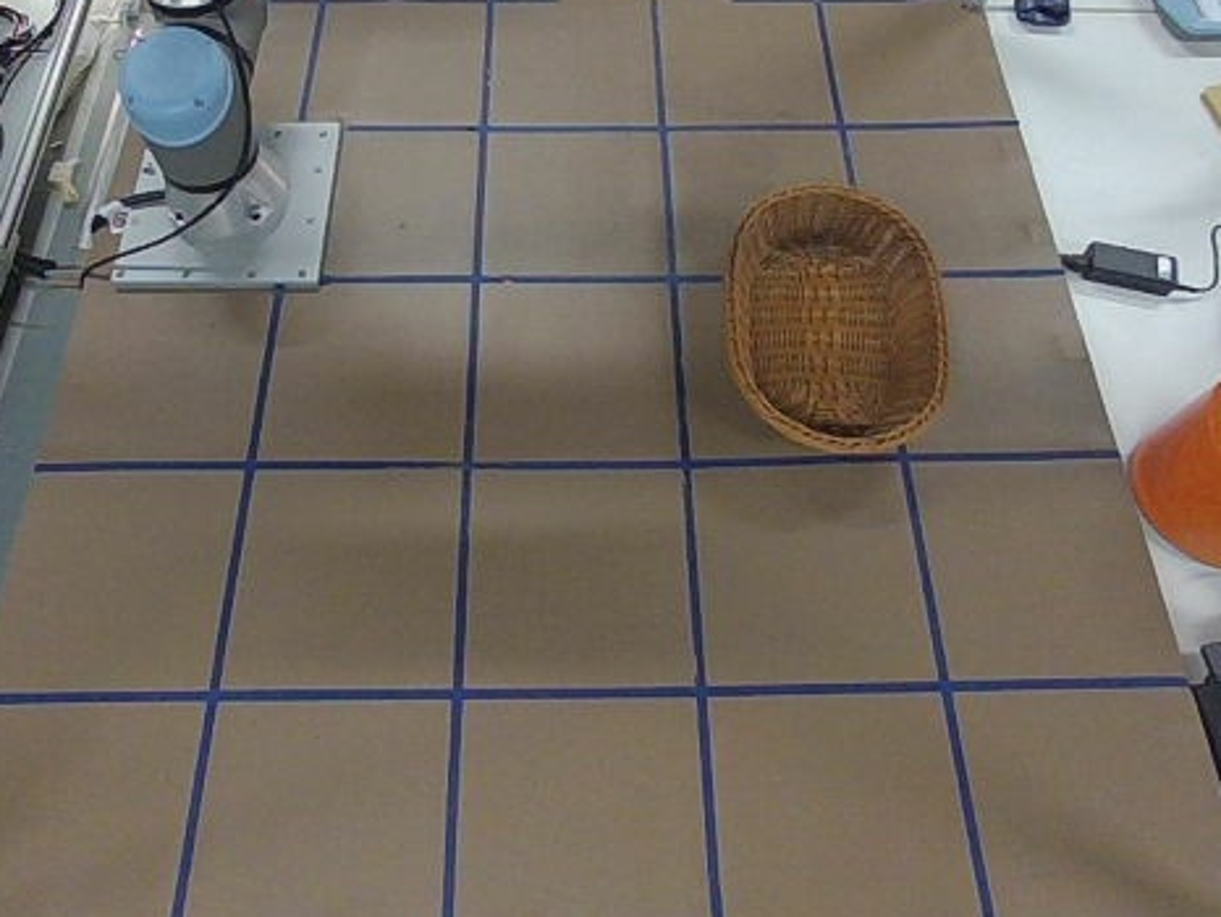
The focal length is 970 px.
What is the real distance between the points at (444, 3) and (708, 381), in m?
0.706
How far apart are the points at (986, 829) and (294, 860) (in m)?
0.631
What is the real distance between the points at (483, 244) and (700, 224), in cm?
27.6
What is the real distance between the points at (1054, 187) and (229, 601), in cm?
118.3
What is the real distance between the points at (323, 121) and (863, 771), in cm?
100.3
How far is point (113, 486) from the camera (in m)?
1.055
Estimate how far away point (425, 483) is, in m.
1.055
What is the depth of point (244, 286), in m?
1.178
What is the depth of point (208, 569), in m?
1.007
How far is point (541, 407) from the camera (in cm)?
109.7
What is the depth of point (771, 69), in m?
1.350
